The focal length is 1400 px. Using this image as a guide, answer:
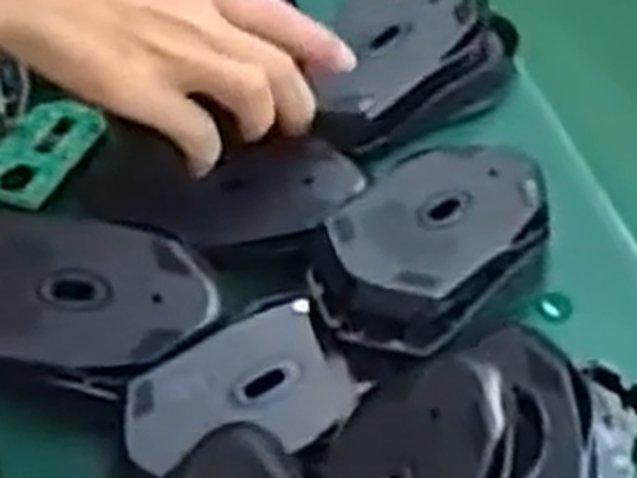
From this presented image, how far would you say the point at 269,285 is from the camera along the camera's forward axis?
0.56m

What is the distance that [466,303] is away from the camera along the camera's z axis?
0.54 meters

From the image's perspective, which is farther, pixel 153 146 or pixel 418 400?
pixel 153 146

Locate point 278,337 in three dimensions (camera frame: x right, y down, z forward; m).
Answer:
(-0.015, 0.038, 0.547)

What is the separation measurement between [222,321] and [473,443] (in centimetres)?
12.4

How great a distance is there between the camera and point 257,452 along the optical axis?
19.06 inches

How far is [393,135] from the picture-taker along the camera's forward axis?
617mm

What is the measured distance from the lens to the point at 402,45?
640 millimetres

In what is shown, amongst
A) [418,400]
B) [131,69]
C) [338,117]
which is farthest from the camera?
[338,117]

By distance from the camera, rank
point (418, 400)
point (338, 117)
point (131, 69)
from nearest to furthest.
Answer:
point (418, 400), point (131, 69), point (338, 117)

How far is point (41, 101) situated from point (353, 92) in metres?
0.15

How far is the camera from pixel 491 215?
56.4cm

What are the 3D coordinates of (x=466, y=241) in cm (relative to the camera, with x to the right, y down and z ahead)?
(5.8, 0.1, 54.9)

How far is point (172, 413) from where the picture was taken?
520 mm

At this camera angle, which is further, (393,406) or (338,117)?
(338,117)

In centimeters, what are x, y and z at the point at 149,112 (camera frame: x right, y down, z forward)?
(-6.5, -4.9, 54.7)

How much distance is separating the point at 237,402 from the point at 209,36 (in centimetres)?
14.4

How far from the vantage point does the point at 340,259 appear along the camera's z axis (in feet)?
1.77

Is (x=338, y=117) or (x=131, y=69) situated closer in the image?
(x=131, y=69)

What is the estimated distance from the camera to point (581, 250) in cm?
61.1

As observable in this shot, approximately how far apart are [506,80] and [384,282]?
15.7cm

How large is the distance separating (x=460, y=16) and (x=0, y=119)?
21.9 centimetres
